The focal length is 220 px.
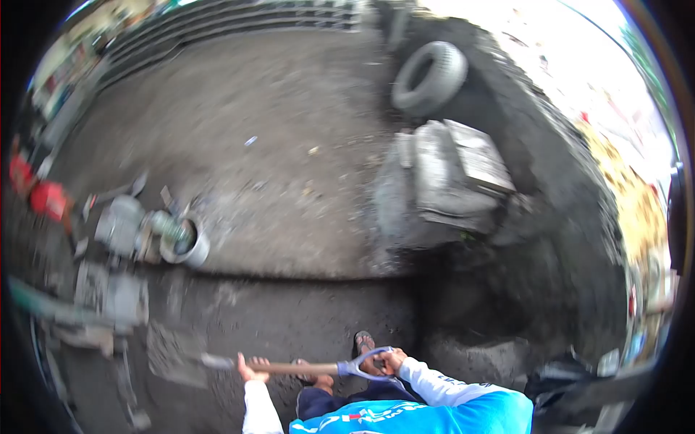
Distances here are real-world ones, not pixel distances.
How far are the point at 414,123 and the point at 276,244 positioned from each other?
4.245 ft

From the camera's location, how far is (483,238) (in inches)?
37.20

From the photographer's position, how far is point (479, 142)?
961mm

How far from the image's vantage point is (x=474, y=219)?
89.7 centimetres

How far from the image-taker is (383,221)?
48.08 inches

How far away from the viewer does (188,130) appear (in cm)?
142.6

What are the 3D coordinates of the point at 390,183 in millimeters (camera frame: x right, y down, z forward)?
(272, -216, 1320)

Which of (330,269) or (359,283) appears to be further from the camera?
(359,283)

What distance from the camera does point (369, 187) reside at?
1.38 metres

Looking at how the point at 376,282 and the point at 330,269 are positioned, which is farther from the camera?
the point at 376,282

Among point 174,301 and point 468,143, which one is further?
point 174,301

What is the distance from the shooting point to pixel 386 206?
125.0 centimetres

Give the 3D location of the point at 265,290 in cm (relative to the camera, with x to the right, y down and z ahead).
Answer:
(-48.4, 43.3, 124.7)

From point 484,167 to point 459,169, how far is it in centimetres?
13.8

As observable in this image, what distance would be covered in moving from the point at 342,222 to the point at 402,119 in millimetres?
981

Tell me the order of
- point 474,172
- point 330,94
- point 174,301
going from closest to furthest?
point 474,172, point 174,301, point 330,94

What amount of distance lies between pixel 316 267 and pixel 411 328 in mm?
705

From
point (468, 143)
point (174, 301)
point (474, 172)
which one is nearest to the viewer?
point (474, 172)

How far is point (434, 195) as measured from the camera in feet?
3.03

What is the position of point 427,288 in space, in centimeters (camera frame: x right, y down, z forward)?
(49.7, 41.7, 123.4)

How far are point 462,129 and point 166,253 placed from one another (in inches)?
65.50

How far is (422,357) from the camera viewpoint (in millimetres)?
961

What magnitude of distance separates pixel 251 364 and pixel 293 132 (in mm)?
1560
